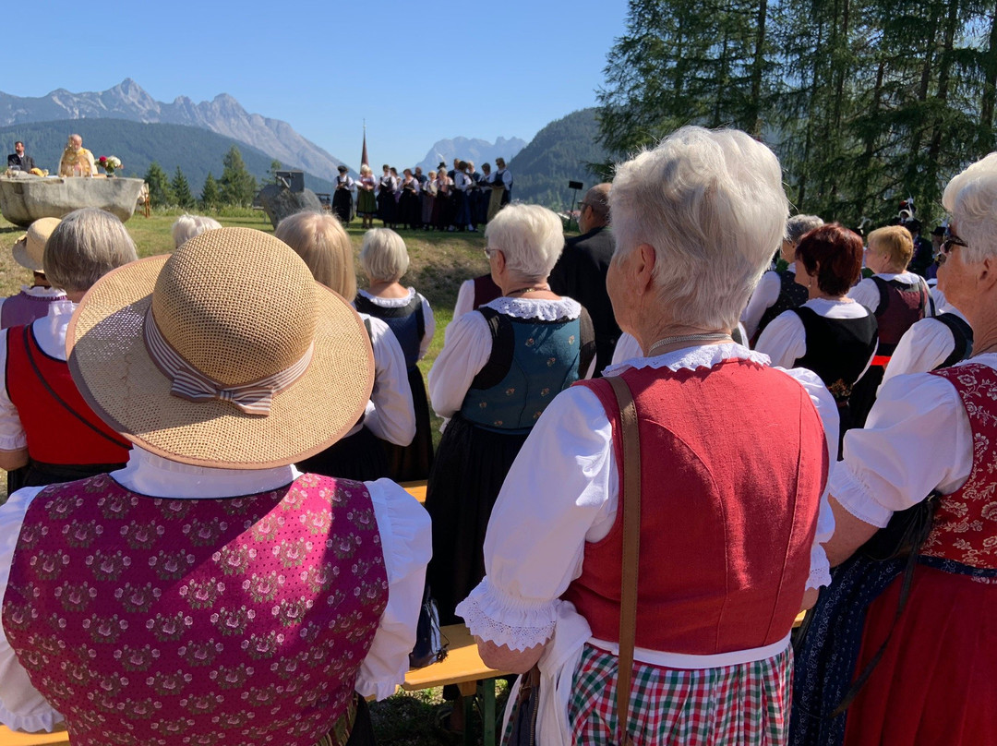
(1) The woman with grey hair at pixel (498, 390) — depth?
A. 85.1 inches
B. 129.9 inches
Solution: A. 85.1 inches
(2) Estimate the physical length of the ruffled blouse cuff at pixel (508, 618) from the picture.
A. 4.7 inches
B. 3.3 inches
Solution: A. 4.7 inches
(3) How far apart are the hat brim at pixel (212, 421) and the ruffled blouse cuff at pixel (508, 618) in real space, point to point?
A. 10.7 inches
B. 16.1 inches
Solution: B. 16.1 inches
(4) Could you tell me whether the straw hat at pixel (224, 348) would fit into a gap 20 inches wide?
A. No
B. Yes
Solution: B. Yes
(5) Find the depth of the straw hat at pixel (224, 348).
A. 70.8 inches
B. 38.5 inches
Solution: B. 38.5 inches
